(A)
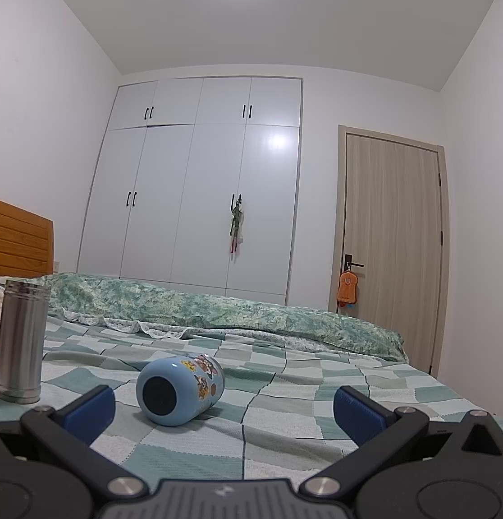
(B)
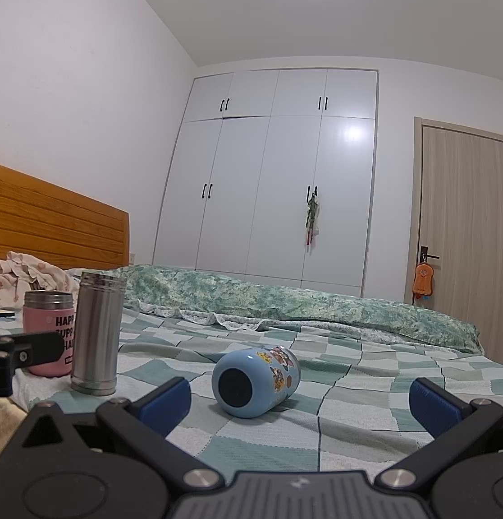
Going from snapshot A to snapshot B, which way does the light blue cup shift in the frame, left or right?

right

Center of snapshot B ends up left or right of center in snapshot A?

left

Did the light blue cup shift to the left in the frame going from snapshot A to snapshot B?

no

